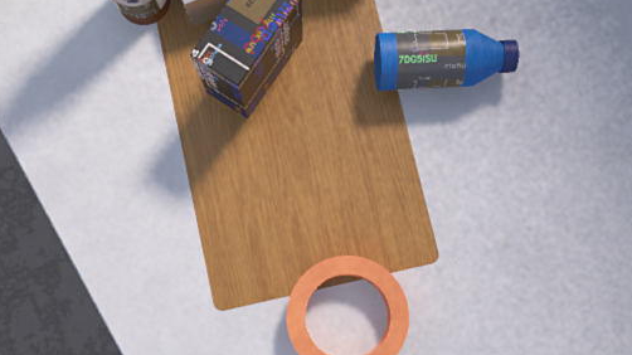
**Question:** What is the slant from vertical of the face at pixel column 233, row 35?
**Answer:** 90°

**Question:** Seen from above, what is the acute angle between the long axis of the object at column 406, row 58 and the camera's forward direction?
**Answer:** 83°

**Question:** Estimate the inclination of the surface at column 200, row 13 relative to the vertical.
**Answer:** 0°

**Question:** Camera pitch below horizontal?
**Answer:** 78°

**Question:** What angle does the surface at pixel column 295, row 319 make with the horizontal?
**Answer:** 0°

